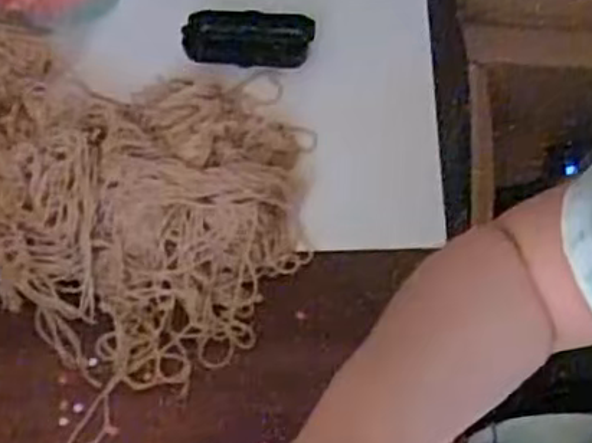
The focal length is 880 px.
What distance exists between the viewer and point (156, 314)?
0.605 meters

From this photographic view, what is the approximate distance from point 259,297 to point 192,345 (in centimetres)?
5.8

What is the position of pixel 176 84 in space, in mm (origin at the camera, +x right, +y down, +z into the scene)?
(-98, -112, 721)

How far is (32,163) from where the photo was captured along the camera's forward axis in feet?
2.093

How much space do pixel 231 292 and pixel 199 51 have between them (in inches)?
10.35

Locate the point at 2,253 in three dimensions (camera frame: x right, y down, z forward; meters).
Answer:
(-0.209, 0.023, 0.631)

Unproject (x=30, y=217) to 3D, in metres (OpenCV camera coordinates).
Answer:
(-0.188, -0.003, 0.630)

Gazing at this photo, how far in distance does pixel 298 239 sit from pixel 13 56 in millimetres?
285

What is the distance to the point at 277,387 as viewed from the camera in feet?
1.961

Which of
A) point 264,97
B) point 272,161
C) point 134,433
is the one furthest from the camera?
point 264,97

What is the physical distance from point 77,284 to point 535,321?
0.333m

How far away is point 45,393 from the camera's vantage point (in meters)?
0.591

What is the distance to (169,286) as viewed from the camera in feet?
1.989

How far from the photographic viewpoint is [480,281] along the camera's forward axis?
422mm

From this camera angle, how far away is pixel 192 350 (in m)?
0.598

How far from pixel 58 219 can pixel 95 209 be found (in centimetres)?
2.8

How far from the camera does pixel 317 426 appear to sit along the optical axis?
335 millimetres

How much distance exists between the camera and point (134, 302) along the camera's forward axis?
0.611m

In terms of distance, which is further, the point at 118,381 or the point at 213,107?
the point at 213,107

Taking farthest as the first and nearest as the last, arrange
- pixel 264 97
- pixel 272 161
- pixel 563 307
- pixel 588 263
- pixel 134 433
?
pixel 264 97
pixel 272 161
pixel 134 433
pixel 563 307
pixel 588 263

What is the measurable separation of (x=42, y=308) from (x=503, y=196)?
449mm

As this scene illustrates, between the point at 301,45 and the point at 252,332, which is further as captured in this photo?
the point at 301,45

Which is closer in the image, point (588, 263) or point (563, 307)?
point (588, 263)
